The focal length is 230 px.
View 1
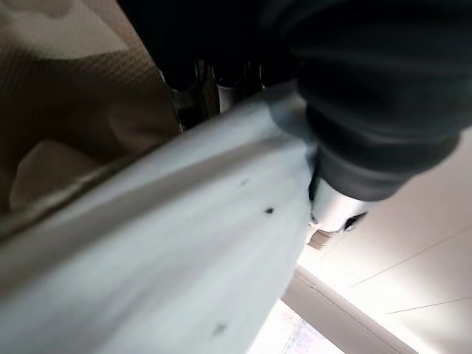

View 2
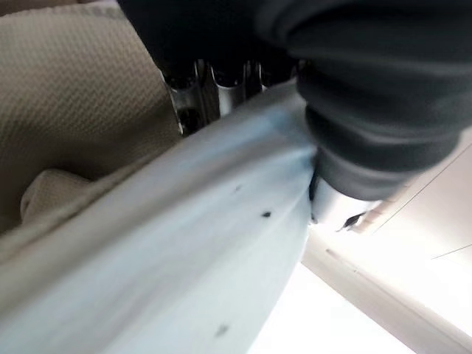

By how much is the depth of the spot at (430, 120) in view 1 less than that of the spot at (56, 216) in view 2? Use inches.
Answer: 0.9 inches.
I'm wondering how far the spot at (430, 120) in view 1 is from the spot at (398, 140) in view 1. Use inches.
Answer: 0.4 inches.
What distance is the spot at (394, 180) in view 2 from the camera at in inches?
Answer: 3.3 inches.
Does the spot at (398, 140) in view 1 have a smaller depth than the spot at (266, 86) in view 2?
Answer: Yes.
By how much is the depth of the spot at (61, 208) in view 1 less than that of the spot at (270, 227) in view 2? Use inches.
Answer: 1.0 inches.
